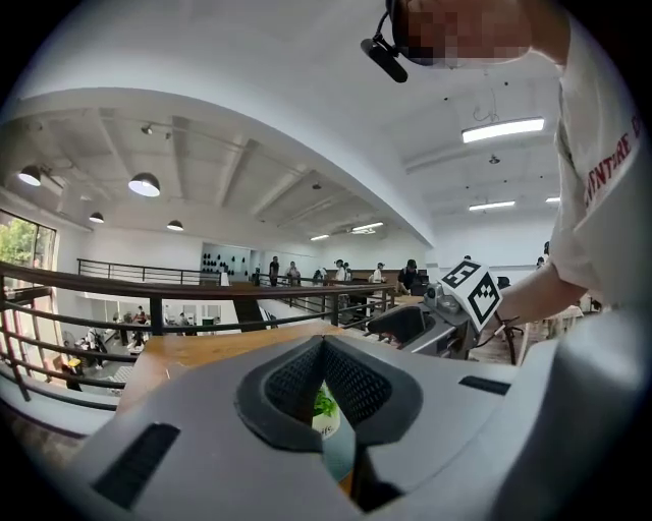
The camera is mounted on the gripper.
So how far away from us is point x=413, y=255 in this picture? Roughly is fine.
17 feet
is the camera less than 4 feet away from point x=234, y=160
no
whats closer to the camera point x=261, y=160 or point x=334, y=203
point x=261, y=160
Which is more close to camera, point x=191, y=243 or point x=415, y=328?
point x=415, y=328
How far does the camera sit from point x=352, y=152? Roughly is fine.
5 feet
